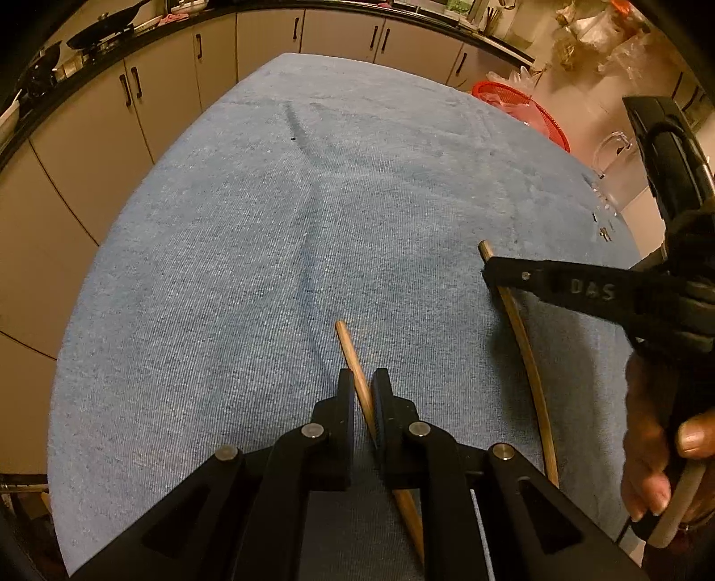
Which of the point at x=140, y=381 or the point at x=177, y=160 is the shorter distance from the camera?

Comparing how far the point at x=140, y=381 and the point at x=177, y=160 are from the camera, the nearer is the point at x=140, y=381.

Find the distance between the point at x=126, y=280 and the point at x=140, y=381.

Measured in 3D, the distance from the point at x=126, y=280 to the point at x=140, y=381 is 2.4 inches.

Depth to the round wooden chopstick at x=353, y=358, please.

In this image, the depth of the round wooden chopstick at x=353, y=358 is roughly 5.1 inches.

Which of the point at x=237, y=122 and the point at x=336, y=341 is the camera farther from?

When the point at x=237, y=122 and the point at x=336, y=341 are compared by camera distance, the farther is the point at x=237, y=122.

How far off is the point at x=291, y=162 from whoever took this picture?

The range from the camera to the point at x=291, y=162 is 6.9 inches.

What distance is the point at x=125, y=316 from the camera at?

The photo places the point at x=125, y=316 at a depth of 4.4 inches.

